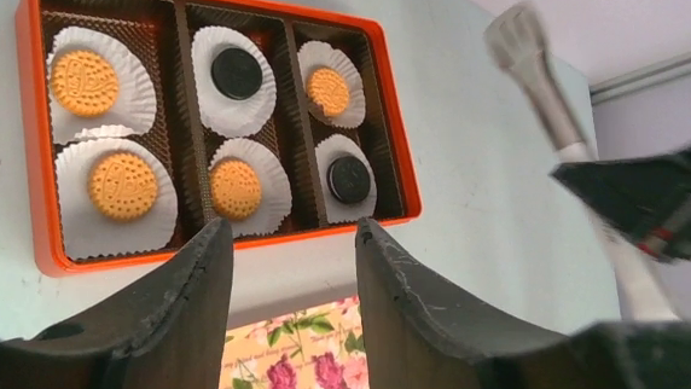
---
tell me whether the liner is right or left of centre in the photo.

left

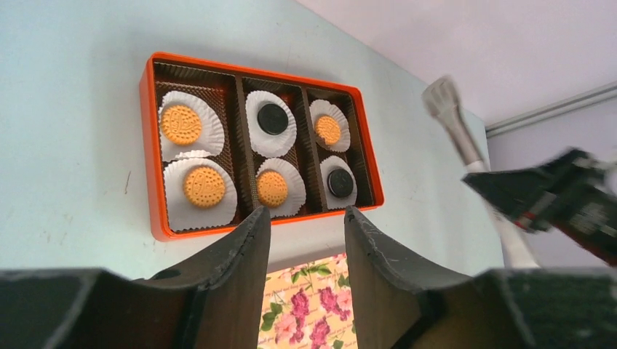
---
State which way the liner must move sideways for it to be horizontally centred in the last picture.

right

